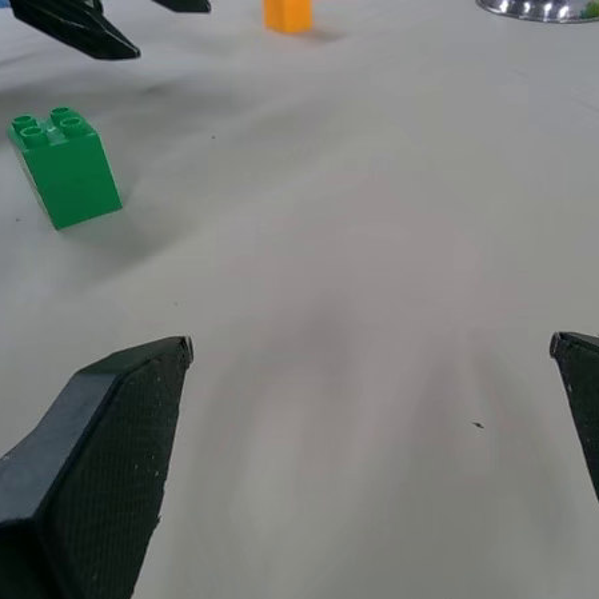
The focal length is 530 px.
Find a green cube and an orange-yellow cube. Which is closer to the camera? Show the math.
Green cube: pixel (62, 156), depth ≈ 23.7 cm
Orange-yellow cube: pixel (296, 23), depth ≈ 48.2 cm
Depths: 23.7 < 48.2
Closer to the camera: green cube
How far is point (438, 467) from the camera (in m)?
0.16
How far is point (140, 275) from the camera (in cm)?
23.5
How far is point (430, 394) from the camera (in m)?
0.18
